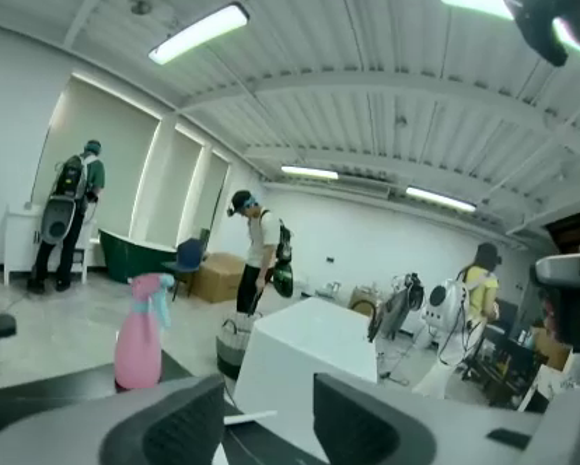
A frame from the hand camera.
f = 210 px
- closer one (pixel column 321, row 241, pixel column 157, row 126): Pixel column 157, row 126.
- nearer the camera, pixel column 209, row 315 or pixel column 356, row 175: Pixel column 209, row 315.
- measured depth of pixel column 192, row 168: 3.8 m.
- line length pixel column 356, row 175 to pixel column 154, row 198: 3.8 m.
- d(pixel column 209, row 315, pixel column 321, row 241): 3.3 m.
